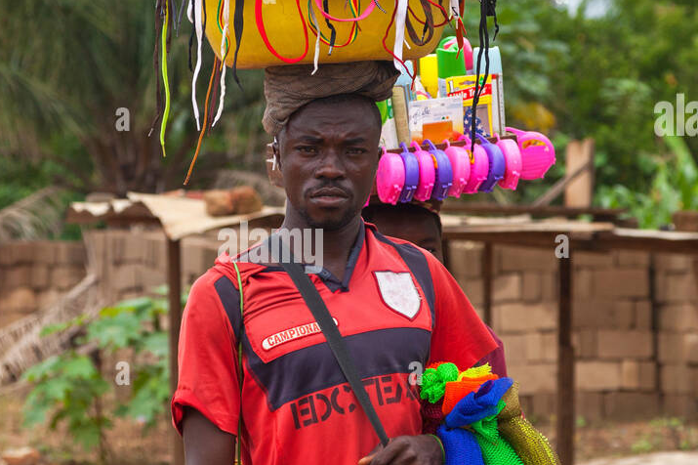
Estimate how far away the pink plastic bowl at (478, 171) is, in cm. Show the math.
Opposite edges: (481, 142), (472, 194)
True span ≈ 12.2 cm
Apparent span = √((481 − 472)² + (194 − 142)²) = 53 px
Focal length ≈ 1270 px
Distance from the camera = focal length × true span ÷ apparent span = 1270 × 12.2 ÷ 53 = 292.3 cm
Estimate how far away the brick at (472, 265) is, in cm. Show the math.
Opposite edges: (446, 259), (482, 259)
True span ≈ 33.6 cm
Apparent span = 482 − 446 = 36 px
Distance from the camera = focal length × true span ÷ apparent span = 1270 × 33.6 ÷ 36 = 1185.3 cm
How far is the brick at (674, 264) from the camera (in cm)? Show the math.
Opposite edges: (655, 264), (691, 266)
True span ≈ 33.7 cm
Apparent span = √((691 − 655)² + (266 − 264)²) = 36 px
Distance from the camera = focal length × true span ÷ apparent span = 1270 × 33.7 ÷ 36 = 1188.9 cm
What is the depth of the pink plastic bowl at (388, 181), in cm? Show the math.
Opposite edges: (393, 152), (388, 204)
True span ≈ 11.4 cm
Apparent span = √((393 − 388)² + (204 − 152)²) = 52 px
Distance from the camera = focal length × true span ÷ apparent span = 1270 × 11.4 ÷ 52 = 278.4 cm
